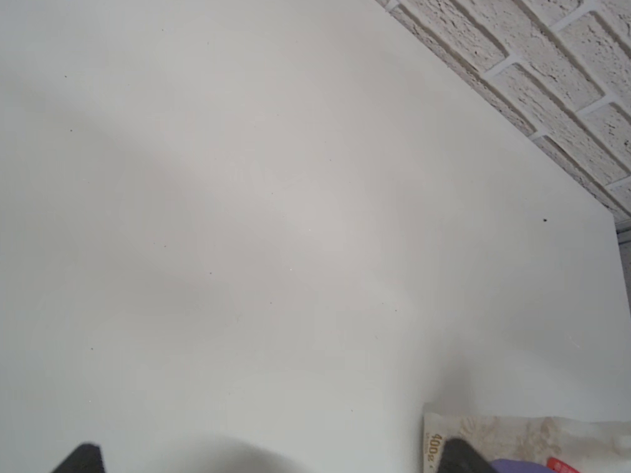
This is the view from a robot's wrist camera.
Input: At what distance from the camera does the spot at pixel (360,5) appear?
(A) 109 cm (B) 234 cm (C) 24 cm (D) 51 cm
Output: D
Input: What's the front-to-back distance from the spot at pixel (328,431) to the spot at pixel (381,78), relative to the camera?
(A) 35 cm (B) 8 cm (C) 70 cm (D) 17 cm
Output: D
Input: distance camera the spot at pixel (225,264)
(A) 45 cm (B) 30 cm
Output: B
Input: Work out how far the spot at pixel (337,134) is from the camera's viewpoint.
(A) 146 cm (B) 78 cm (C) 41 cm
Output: C
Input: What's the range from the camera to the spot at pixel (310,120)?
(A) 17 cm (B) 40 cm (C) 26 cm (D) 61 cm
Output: B
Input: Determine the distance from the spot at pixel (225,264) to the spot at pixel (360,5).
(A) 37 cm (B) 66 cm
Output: A
